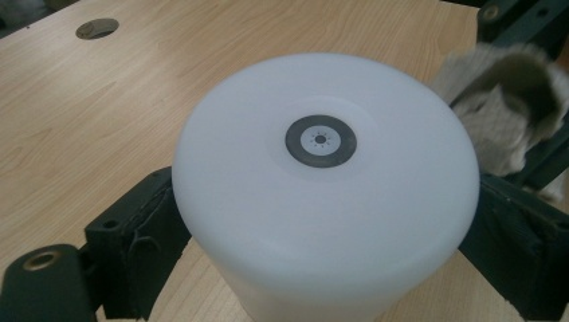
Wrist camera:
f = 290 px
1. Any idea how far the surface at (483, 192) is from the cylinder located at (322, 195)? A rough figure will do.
around 0.04 metres
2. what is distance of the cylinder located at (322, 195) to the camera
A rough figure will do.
around 0.06 metres
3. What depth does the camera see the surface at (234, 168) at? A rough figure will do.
around 0.06 metres
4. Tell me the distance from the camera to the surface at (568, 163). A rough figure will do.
around 0.10 metres
